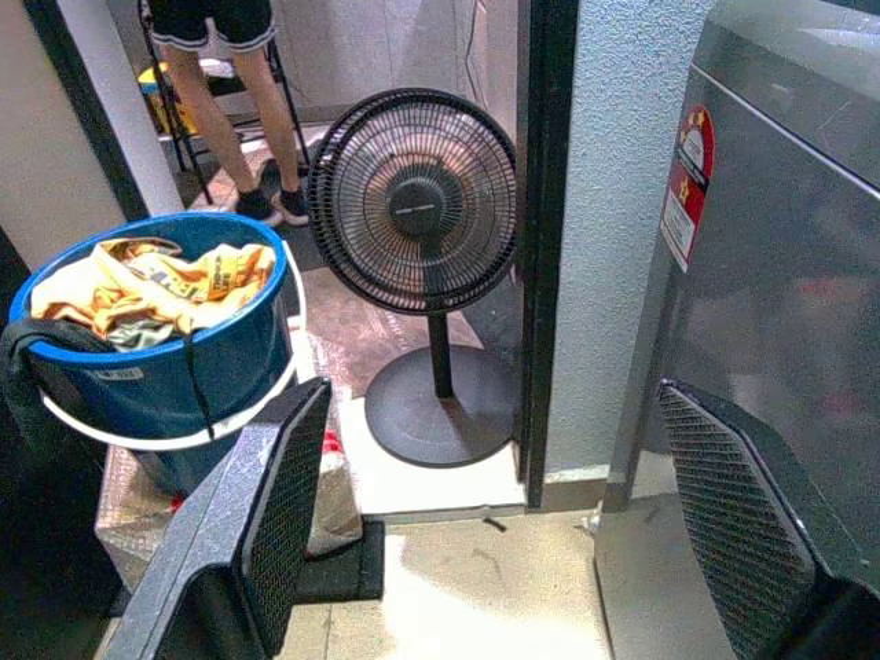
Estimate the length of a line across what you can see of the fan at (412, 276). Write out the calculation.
True span ≈ 60.6 cm
Edge pixels: (410, 89), (415, 462)
Apparent span = √((415 − 410)² + (462 − 89)²) = 373 px
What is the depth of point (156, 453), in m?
0.62
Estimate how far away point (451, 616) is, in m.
0.82
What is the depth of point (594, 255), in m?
0.65
